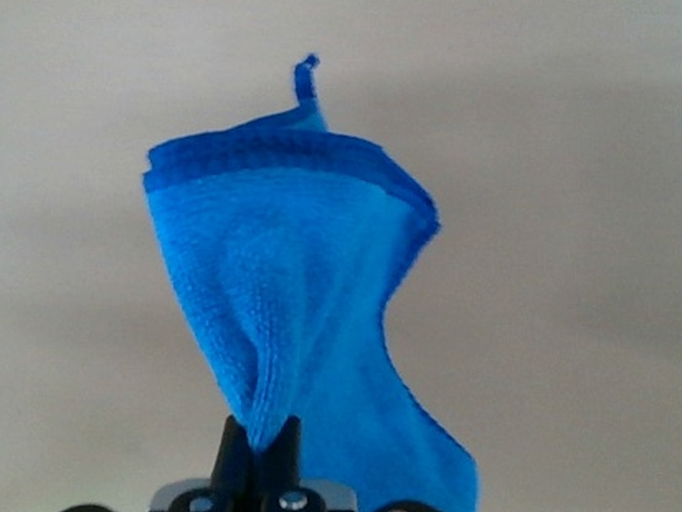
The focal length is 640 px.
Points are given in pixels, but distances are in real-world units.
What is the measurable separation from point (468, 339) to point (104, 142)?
0.313m

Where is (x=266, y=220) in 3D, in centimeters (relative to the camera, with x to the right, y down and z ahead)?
(-1.7, -0.8, 14.4)

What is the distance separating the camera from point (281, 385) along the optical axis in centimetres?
14.4

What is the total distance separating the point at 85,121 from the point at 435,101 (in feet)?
0.925

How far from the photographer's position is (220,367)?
0.478 feet

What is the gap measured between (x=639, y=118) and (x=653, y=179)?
0.035m

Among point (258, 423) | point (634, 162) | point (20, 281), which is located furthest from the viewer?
point (20, 281)

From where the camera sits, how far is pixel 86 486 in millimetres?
643

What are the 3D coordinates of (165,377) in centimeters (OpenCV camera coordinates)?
(-15.0, 10.3, 54.5)

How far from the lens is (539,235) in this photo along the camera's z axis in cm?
39.2

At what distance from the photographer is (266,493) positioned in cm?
12.6

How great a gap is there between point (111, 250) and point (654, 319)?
402 mm

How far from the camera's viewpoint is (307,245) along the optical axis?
14.7 cm

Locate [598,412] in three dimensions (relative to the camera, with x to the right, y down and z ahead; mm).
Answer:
(162, 98, 418)

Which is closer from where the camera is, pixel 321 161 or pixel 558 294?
pixel 321 161

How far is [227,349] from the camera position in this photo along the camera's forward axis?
0.473ft

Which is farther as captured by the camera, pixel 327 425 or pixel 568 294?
pixel 568 294

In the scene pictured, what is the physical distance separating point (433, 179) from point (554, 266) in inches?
3.54

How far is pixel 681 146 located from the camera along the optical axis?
345 mm

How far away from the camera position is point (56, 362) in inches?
23.66

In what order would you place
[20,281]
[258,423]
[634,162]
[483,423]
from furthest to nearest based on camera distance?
[20,281]
[483,423]
[634,162]
[258,423]

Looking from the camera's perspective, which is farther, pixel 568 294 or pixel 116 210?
pixel 116 210

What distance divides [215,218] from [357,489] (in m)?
0.074
